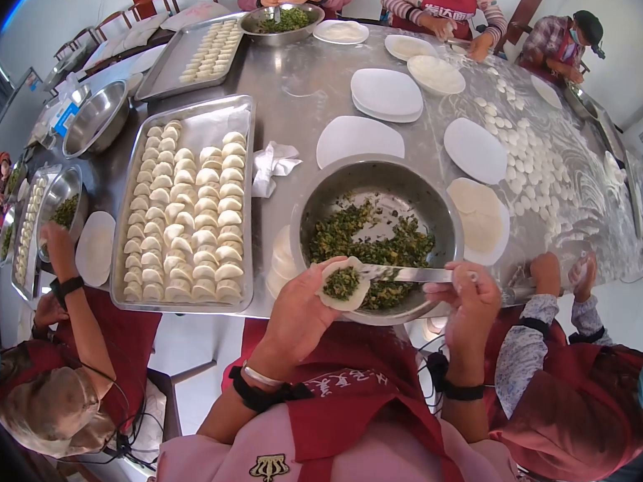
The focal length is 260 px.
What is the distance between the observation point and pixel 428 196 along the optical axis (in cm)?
44.2

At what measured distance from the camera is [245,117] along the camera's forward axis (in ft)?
1.783

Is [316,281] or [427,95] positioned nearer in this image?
[316,281]

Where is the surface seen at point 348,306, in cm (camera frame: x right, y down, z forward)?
(3.5, 8.7, 32.8)

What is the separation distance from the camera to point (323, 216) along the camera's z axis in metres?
0.471

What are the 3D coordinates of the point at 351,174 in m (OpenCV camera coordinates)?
(0.054, -0.122, 0.454)

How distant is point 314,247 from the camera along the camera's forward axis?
428 mm

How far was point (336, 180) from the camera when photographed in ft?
1.467

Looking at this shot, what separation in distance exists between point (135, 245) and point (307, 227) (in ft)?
1.279

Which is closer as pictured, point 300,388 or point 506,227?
point 300,388

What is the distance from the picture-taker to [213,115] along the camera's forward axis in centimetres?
55.9

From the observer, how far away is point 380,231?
48.4 cm

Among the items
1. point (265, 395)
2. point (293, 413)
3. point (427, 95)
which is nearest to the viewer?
point (293, 413)

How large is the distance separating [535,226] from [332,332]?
0.582m

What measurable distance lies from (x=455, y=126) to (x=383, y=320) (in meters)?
0.524

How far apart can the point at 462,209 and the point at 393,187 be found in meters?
0.162

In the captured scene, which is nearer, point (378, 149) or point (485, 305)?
point (485, 305)

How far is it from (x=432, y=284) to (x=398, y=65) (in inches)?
27.99

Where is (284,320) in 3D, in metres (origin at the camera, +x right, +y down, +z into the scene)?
(-0.041, 0.087, 0.270)

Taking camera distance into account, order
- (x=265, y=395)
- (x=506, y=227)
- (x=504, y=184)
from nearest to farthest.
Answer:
(x=265, y=395)
(x=506, y=227)
(x=504, y=184)

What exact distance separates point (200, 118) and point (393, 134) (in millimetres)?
489

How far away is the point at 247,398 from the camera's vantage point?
26.6 cm

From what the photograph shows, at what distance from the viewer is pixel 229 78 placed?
0.631m
